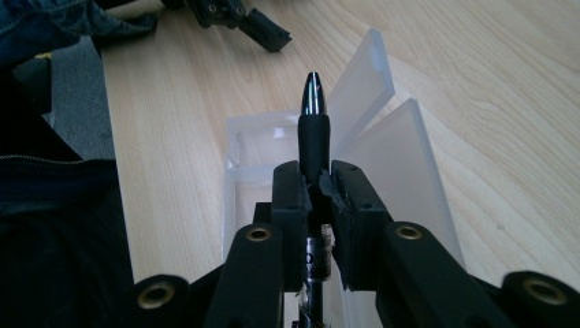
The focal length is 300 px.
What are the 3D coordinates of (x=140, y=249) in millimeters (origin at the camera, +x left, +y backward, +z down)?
(105, -208, 60)

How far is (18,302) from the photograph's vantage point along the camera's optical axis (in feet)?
0.643

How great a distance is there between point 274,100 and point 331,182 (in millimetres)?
156

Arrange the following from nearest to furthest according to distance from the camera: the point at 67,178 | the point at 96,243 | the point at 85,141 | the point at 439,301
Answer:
the point at 439,301 < the point at 96,243 < the point at 67,178 < the point at 85,141

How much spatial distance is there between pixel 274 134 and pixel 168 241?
4.27 inches

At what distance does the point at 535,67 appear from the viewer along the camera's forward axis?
226 mm

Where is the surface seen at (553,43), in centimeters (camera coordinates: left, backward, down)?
(-20.7, -23.2, -9.5)

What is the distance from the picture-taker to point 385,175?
0.207 meters

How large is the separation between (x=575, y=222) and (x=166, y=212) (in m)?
0.266

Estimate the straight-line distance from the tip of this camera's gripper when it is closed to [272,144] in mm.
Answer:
119

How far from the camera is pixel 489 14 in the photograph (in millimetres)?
251

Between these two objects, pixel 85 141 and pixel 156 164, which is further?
pixel 85 141

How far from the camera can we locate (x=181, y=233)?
209 mm

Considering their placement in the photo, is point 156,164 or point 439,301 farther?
point 156,164

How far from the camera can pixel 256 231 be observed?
7.2 centimetres

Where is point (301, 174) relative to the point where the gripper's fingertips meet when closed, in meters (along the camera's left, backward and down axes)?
(0.005, 0.006, -0.003)

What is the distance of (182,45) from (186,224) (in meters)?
0.176

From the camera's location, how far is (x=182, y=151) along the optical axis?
236mm

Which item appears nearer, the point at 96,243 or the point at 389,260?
the point at 389,260

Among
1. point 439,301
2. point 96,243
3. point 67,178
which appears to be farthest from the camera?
point 67,178

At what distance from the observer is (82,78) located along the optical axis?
125.8 centimetres

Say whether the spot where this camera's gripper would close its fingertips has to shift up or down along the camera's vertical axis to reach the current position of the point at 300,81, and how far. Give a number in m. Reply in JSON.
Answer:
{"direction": "up", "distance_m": 0.076}

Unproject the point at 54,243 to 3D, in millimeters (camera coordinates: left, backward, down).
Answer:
(189, -236, 64)

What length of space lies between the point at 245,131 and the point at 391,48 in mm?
142

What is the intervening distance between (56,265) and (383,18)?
33.5cm

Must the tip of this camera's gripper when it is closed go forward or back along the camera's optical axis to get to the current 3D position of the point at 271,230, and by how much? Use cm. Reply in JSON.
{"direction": "back", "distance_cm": 4.0}

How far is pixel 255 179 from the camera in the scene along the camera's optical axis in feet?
0.715
